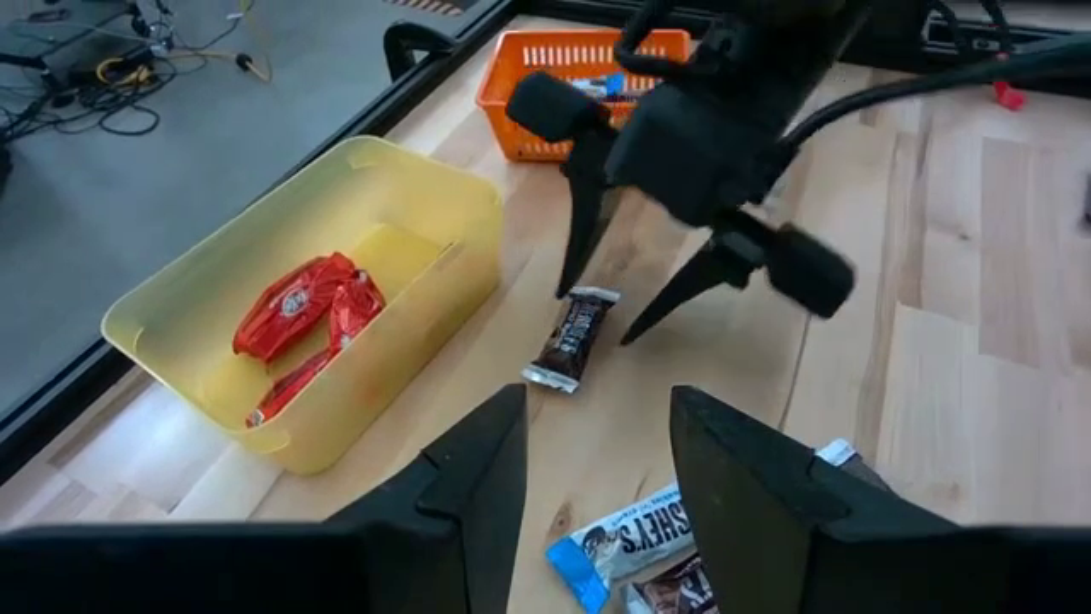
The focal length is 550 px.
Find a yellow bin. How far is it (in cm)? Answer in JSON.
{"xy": [324, 324], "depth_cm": 33.5}
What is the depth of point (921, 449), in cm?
26.9
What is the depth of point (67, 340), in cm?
148.0
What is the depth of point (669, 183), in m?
0.214
